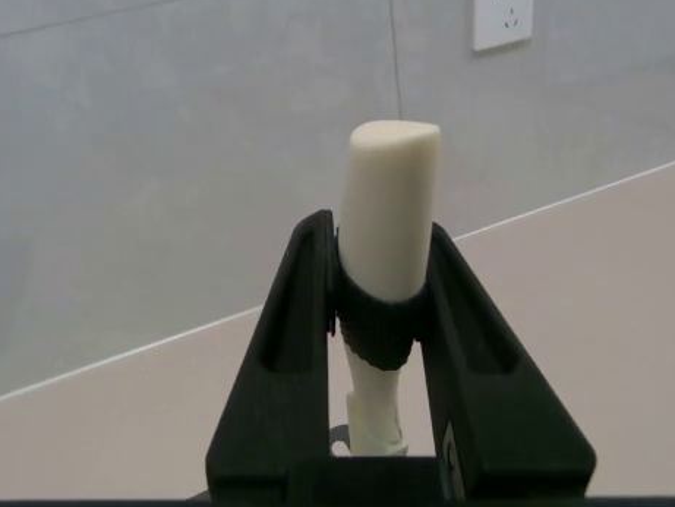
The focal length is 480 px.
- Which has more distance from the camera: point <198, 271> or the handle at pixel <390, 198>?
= point <198, 271>
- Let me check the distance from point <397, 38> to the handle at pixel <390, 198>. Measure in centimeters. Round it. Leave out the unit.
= 56
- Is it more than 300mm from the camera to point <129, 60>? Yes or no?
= yes
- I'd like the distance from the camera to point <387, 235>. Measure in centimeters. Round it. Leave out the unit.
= 9
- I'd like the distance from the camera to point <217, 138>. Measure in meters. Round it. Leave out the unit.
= 0.55
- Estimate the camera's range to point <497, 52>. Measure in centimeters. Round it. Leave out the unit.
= 65
